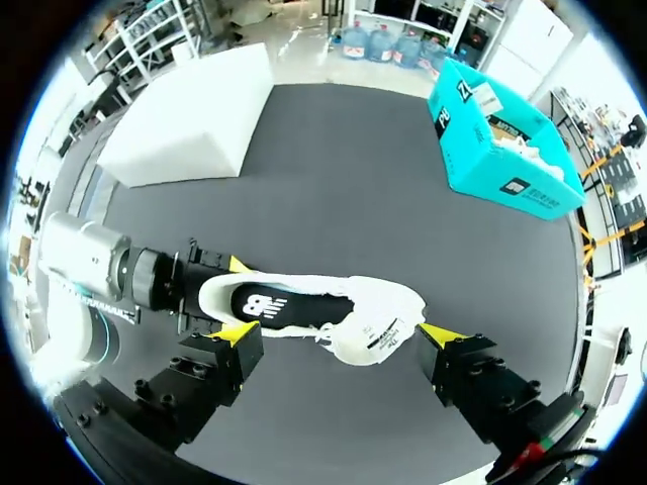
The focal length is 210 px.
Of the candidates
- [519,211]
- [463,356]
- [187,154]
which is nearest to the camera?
[463,356]

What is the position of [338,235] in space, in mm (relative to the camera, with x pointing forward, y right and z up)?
(334, -1, 20)

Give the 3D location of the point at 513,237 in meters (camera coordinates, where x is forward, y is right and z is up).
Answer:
(0.356, 0.388, 0.024)

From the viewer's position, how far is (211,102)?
0.209 m

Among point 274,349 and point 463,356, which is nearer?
point 463,356

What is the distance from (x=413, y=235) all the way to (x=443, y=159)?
0.200 m

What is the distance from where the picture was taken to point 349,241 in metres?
0.332

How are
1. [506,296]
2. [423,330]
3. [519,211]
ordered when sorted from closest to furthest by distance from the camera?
1. [423,330]
2. [506,296]
3. [519,211]

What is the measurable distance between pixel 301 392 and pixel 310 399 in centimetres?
1.9

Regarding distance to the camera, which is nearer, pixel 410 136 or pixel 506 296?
pixel 506 296

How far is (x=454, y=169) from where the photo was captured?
1.134 ft

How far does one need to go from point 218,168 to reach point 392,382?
46.8cm

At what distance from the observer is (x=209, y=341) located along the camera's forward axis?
0.071m

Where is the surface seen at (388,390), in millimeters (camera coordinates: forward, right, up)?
(280, 80, -228)

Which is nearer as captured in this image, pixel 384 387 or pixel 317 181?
pixel 384 387

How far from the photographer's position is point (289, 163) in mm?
361

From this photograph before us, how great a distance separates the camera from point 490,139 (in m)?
0.225

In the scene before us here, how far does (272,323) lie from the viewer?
0.263 meters

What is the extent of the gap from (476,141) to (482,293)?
269 mm

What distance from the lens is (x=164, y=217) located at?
0.325m

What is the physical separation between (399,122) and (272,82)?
337 millimetres

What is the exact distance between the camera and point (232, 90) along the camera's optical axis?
0.771ft

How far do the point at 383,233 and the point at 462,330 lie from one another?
0.733 feet
